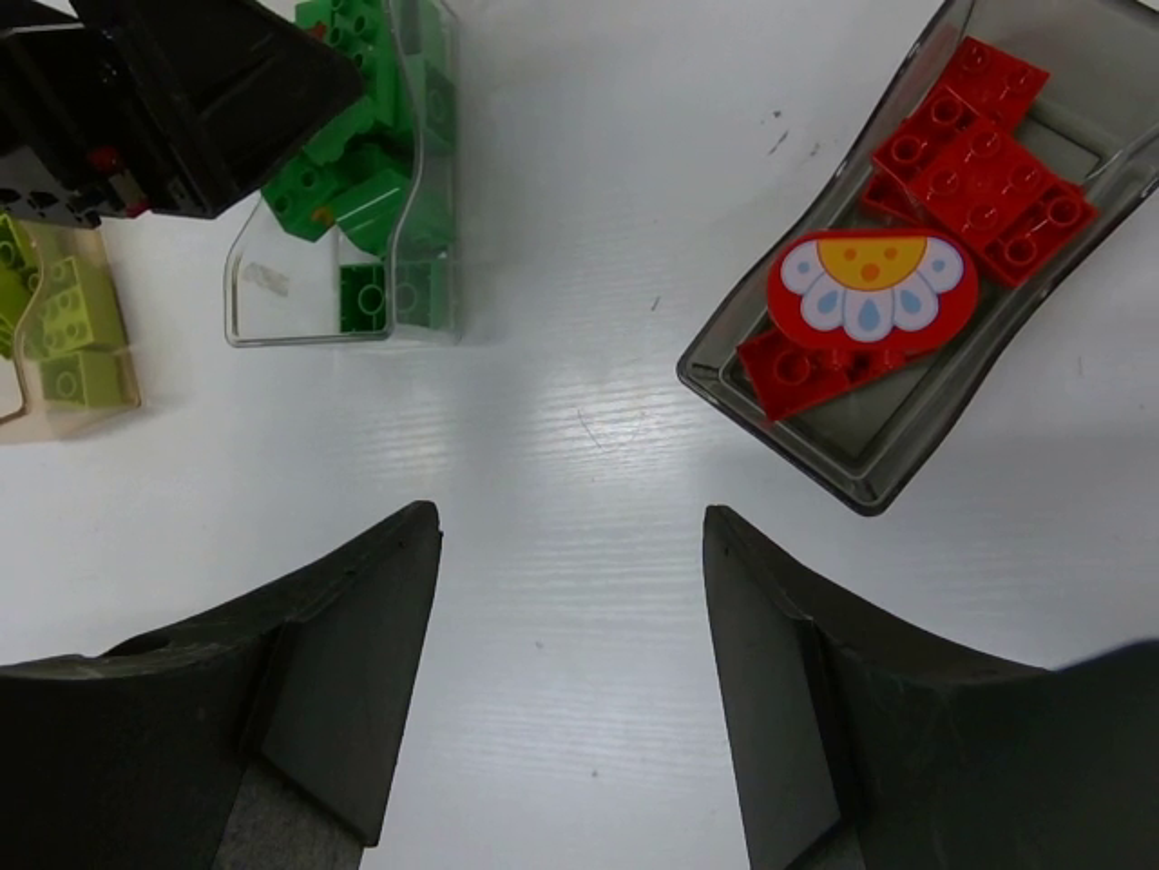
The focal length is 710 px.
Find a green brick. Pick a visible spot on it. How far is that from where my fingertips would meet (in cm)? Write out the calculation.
Where the fingertips would meet: at (567, 521), depth: about 14.9 cm
Green brick: at (82, 379), depth: about 37.1 cm
Forward = object depth - fingertip depth = 37.1 - 14.9 = 22.2 cm
Right of the fingertips: about -26.5 cm
Down from the fingertips: about -4.6 cm
Straight-line distance = sqrt(forward^2 + right^2 + down^2) = sqrt(22.2^2 + (-26.5)^2 + (-4.6)^2) = 34.9 cm
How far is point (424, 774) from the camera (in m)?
0.344
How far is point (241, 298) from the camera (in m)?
0.367
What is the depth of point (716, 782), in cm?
30.2
